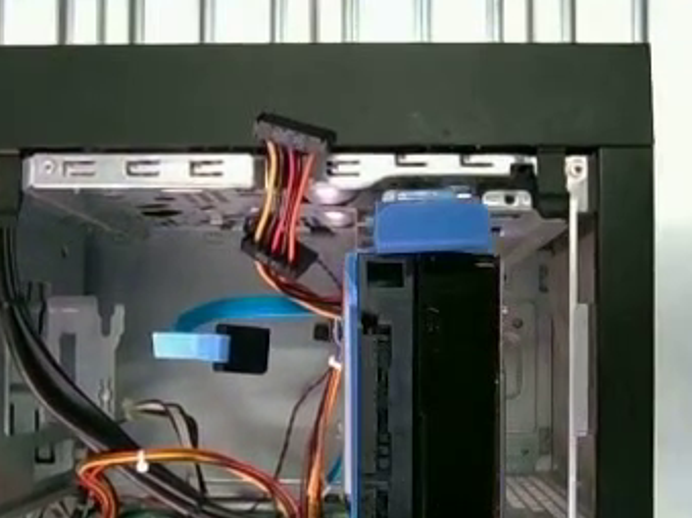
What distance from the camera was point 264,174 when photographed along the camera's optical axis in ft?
0.928

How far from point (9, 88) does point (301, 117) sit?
10.0 cm

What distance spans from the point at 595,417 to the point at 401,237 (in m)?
0.157

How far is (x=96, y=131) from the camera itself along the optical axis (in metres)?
0.282

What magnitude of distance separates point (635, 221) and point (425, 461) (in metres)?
0.165

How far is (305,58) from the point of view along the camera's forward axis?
0.918 ft

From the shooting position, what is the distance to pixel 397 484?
5.21 inches

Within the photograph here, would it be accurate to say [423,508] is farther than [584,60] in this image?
No

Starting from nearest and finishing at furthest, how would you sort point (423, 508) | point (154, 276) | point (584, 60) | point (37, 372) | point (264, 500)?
1. point (423, 508)
2. point (584, 60)
3. point (37, 372)
4. point (264, 500)
5. point (154, 276)

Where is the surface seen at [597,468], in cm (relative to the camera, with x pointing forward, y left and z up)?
(26.0, -8.3, -6.9)

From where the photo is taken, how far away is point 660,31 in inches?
17.97

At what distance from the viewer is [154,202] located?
37.3cm

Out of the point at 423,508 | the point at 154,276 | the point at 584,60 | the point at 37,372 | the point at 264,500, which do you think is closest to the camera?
the point at 423,508

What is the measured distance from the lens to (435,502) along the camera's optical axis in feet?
0.432

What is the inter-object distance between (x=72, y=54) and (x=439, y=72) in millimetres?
125

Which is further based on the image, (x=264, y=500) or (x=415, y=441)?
(x=264, y=500)

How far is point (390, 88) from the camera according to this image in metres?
0.277

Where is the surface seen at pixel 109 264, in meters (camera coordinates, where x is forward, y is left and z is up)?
(0.452, 0.131, -0.004)

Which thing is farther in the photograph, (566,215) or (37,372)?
(37,372)

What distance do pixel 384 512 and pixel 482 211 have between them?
5.3cm

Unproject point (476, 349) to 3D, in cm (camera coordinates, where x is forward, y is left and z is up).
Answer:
(13.3, -2.2, -1.5)

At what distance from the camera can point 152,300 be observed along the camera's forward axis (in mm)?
450

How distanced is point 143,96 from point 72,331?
0.505ft
